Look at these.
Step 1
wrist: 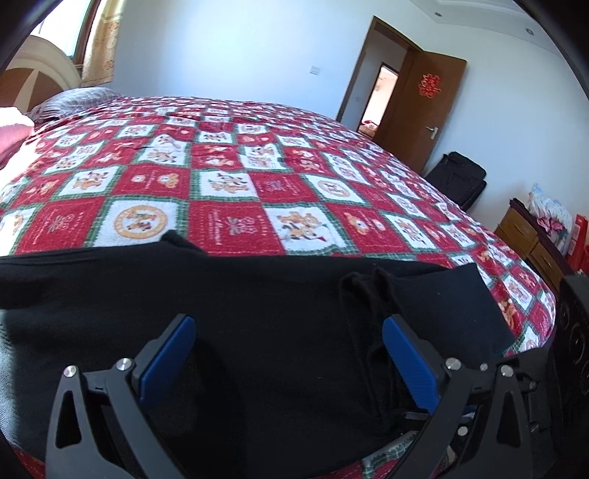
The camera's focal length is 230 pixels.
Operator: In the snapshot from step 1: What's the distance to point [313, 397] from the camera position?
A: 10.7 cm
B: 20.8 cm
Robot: A
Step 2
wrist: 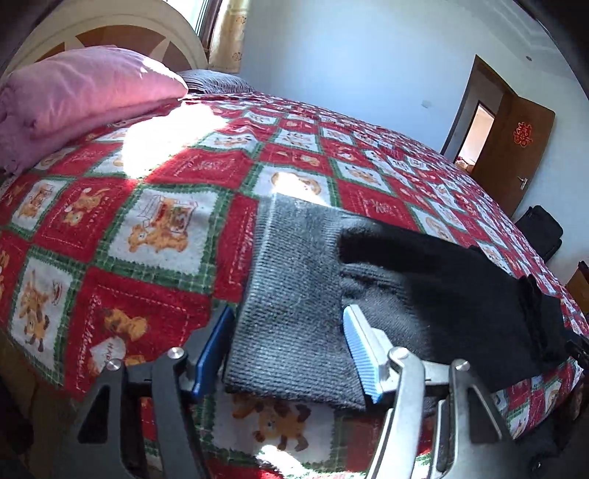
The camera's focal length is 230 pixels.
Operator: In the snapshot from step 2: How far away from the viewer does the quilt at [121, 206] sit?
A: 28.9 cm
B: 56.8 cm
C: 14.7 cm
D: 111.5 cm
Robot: C
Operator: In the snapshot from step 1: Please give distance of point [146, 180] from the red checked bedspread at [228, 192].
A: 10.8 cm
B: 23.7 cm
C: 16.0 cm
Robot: A
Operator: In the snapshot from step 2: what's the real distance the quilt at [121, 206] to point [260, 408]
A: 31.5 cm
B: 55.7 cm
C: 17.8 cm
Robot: C
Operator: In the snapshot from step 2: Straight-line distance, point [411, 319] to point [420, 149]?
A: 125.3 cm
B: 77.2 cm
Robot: A
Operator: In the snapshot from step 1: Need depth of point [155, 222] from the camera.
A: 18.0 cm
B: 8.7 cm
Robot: A
